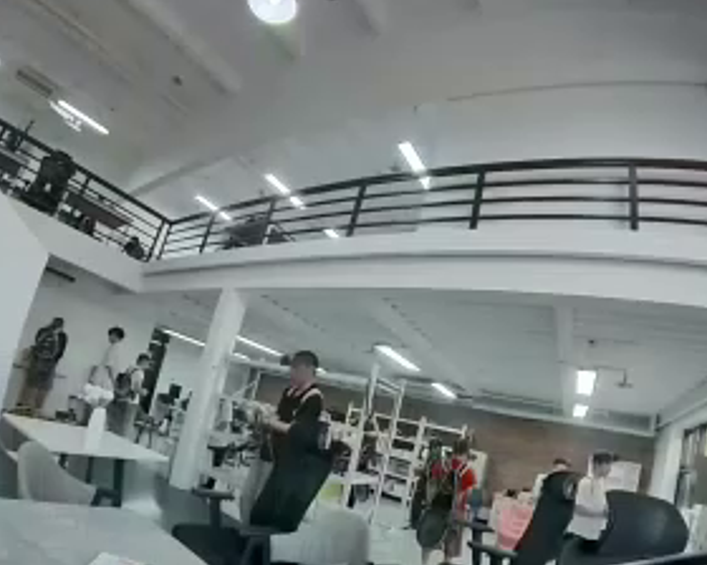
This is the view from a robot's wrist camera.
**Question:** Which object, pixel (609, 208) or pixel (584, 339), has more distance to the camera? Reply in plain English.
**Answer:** Pixel (584, 339) lies farther out.

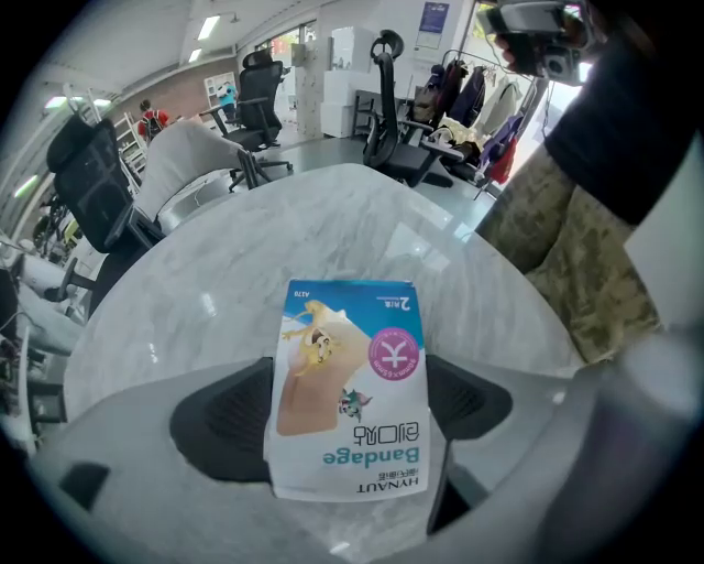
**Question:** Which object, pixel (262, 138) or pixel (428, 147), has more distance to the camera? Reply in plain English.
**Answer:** Pixel (262, 138) lies farther out.

